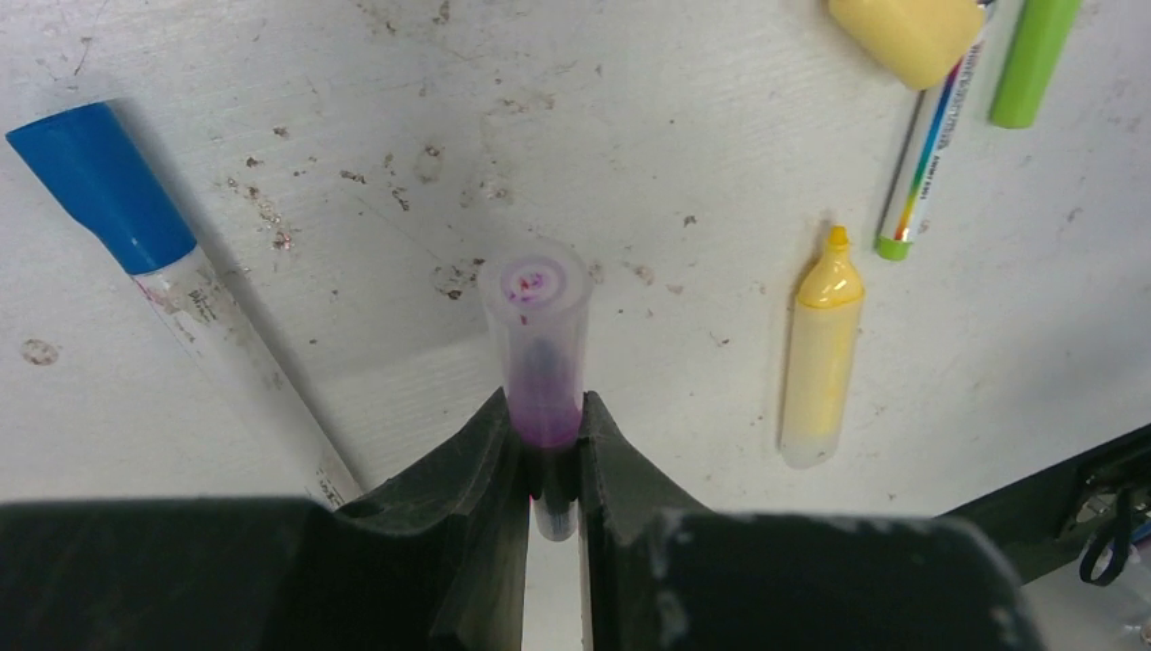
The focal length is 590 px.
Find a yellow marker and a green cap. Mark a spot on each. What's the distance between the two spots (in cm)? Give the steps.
Yellow marker: pixel (828, 299), depth ≈ 19.2 cm
Green cap: pixel (1021, 111), depth ≈ 18.1 cm
Difference across the image ≈ 8.1 cm
Depth difference = 19.2 - 18.1 = 1.1 cm
Distance = sqrt(difference across the image^2 + depth difference^2) = sqrt(8.1^2 + 1.1^2) = 8.2 cm
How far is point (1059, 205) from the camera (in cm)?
22.3
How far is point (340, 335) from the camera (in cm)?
15.6
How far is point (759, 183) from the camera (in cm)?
17.4
